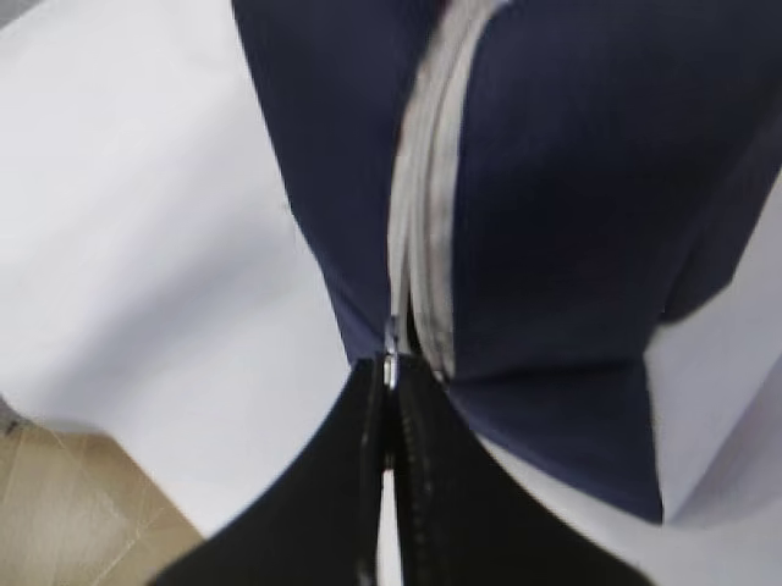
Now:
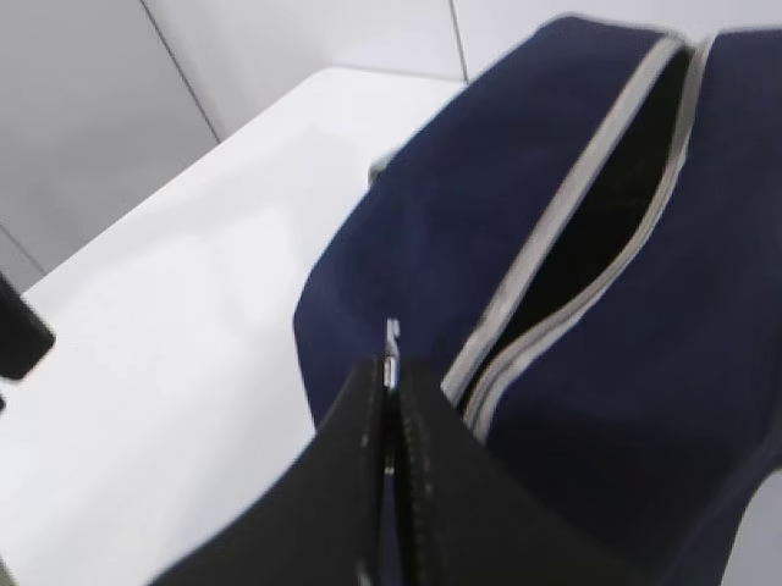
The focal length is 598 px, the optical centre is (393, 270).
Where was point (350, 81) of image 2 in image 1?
out of view
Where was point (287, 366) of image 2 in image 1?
[241, 131]
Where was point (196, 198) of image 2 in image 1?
out of view
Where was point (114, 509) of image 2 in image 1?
[47, 264]
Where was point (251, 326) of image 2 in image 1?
[202, 94]
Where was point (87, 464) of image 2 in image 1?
[18, 224]
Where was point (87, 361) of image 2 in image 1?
[19, 129]
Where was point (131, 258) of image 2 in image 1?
[69, 30]
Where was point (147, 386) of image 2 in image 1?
[85, 151]
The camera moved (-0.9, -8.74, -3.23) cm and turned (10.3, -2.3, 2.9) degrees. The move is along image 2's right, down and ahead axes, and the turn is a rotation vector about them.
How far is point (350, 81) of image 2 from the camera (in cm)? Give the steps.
In image 1: out of view, so can't triangulate
Estimated depth ≈ 79.3 cm
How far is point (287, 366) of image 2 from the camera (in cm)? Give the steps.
In image 1: (241, 131)
Lens distortion: small
With the camera's turn undone = (241, 131) rotated by (-10.3, 2.3, -2.9) degrees = (266, 249)
Disparity in y = 249 − 366 = -117 px
Pixels from centre = 249 − 270 = -21 px
Depth = (focal length × move down − pixels from centre × move ahead) ÷ disparity = (598 × (-8.74) − (-21) × (-3.23)) ÷ (-117) = (-5226.52 − 67.83) ÷ (-117) = -5294.35 ÷ (-117) = 45.3 cm
